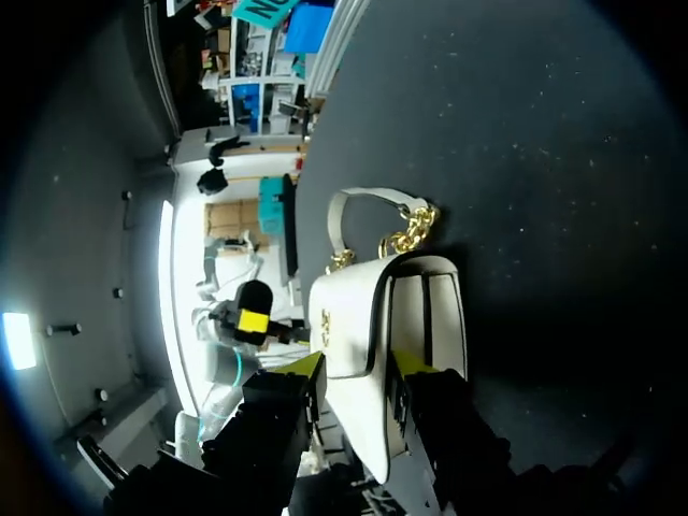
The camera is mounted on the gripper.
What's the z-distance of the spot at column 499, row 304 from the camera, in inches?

3.6in

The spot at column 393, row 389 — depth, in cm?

8.5cm

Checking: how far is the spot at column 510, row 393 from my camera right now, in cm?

8.0cm

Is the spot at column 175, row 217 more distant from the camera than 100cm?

yes

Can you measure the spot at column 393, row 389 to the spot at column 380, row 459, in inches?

2.0in

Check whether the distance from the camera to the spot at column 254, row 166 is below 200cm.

no

